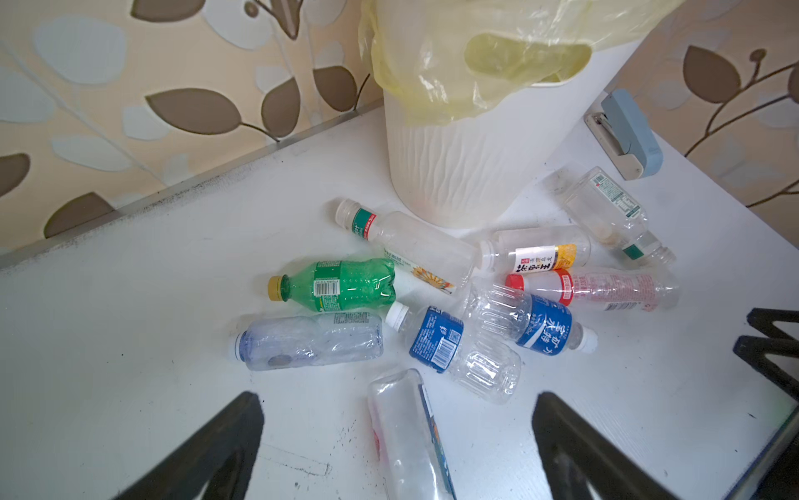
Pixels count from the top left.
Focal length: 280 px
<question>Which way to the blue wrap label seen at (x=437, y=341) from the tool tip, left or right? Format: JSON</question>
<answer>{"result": "right"}</answer>
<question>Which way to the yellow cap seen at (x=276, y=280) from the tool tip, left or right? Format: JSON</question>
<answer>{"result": "left"}</answer>
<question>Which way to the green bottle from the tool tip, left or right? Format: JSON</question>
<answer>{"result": "left"}</answer>
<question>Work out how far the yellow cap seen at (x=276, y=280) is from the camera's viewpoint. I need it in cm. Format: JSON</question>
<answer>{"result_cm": 35.3}</answer>
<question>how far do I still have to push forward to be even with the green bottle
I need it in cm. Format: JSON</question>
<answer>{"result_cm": 22.4}</answer>
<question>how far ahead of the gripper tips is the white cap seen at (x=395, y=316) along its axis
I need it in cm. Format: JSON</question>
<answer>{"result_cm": 20.8}</answer>
